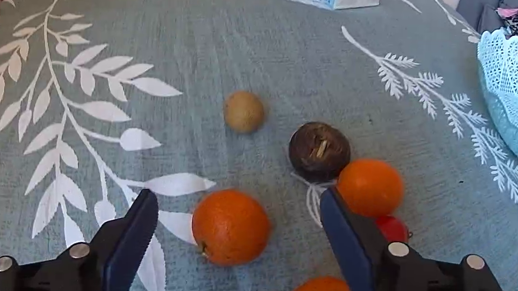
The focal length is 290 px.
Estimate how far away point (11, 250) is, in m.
0.118
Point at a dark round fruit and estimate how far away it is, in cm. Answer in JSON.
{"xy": [319, 151], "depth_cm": 16.1}
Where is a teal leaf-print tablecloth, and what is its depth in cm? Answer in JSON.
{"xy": [101, 136], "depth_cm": 18.2}
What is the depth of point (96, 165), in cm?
16.7
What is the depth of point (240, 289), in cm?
12.7
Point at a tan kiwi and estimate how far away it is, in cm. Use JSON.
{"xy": [244, 111], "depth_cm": 18.3}
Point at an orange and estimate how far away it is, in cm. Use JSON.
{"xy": [231, 226], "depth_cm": 11.9}
